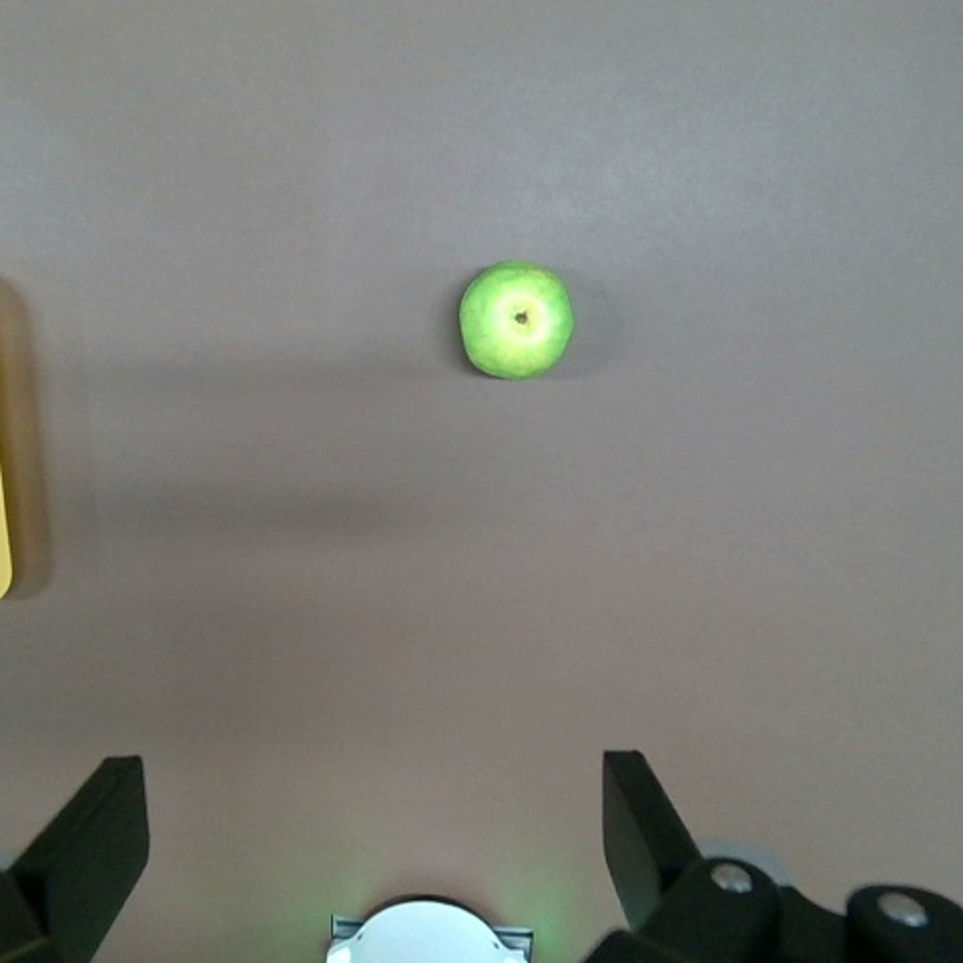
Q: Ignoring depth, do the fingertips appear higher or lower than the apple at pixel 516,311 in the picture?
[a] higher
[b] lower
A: b
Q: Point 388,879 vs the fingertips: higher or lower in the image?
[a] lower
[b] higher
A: a
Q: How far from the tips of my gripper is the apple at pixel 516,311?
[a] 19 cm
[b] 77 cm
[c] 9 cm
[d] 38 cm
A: d
